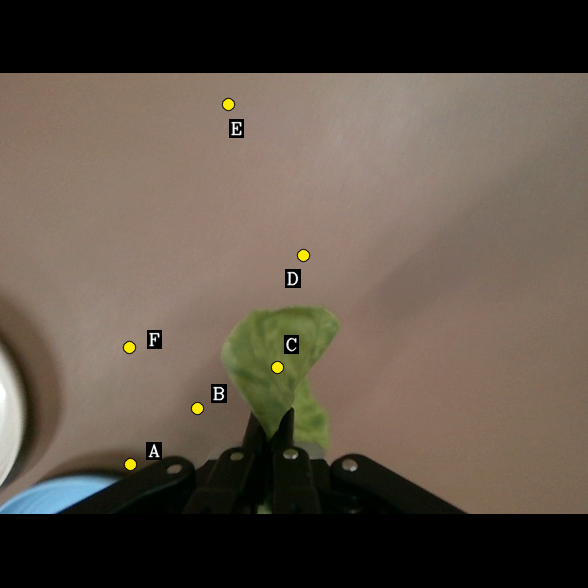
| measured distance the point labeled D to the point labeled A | 0.233 m |
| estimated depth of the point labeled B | 0.296 m |
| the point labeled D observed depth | 0.277 m |
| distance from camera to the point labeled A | 0.304 m |
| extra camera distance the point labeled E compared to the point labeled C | 0.095 m |
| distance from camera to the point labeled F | 0.288 m |
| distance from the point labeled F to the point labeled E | 0.204 m |
